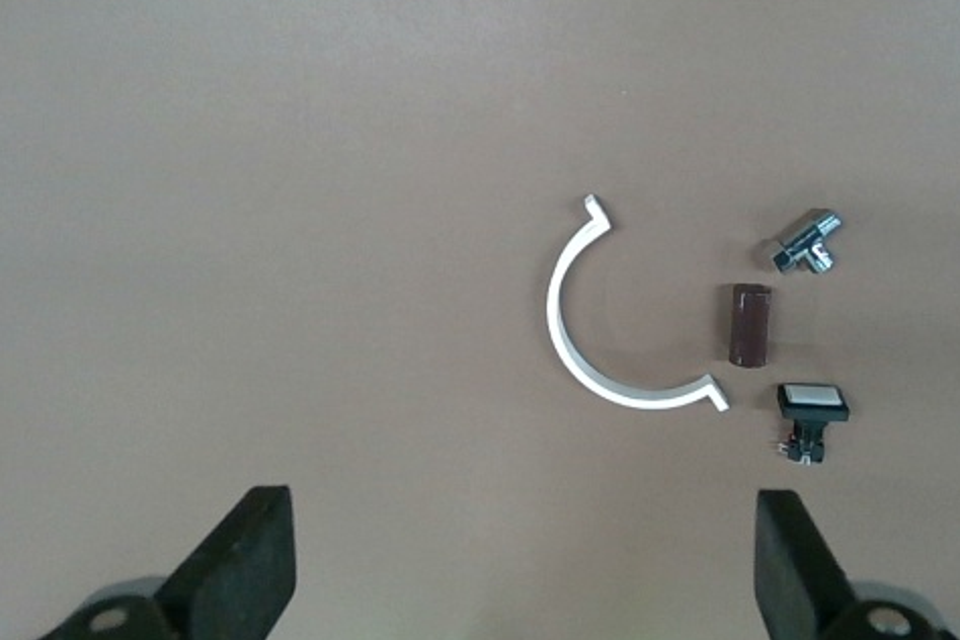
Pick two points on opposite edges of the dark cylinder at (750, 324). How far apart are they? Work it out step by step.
True size ≈ 6.5 cm
Endpoints: (747, 367), (753, 284)
Apparent size = √((753 − 747)² + (367 − 284)²) = 83 px
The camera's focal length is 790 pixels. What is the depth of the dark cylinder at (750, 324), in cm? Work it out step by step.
Distance = focal length × true size / apparent size = 790 × 6.5 / 83 = 61.9 cm
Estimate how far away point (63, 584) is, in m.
0.73
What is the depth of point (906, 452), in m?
0.64
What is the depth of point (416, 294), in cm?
64.7
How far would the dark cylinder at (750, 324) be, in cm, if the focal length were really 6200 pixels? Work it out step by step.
Distance = focal length × true size / apparent size = 6200 × 6.5 / 83 = 485.5 cm
